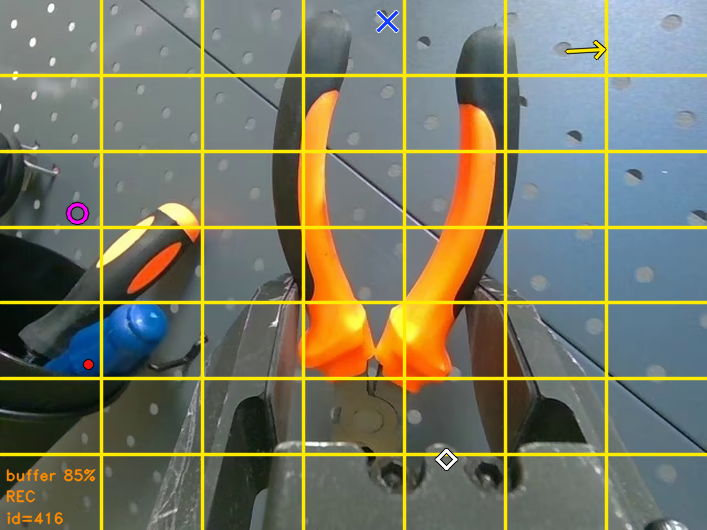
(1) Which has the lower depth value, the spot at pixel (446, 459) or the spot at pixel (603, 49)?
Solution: the spot at pixel (446, 459)
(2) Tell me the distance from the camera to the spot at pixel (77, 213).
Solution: around 10.0 inches
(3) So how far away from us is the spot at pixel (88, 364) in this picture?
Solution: around 5.7 inches
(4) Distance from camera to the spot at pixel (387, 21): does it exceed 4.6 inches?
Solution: yep
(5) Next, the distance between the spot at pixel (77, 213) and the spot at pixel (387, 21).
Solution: around 7.9 inches
